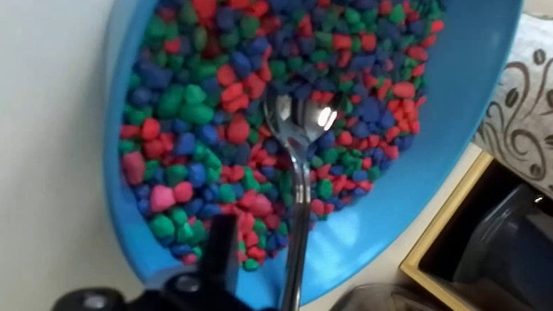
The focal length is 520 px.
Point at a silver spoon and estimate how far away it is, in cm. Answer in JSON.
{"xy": [299, 119], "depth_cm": 19.9}
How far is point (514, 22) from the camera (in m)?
0.208
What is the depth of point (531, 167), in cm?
23.9
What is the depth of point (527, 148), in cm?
23.4
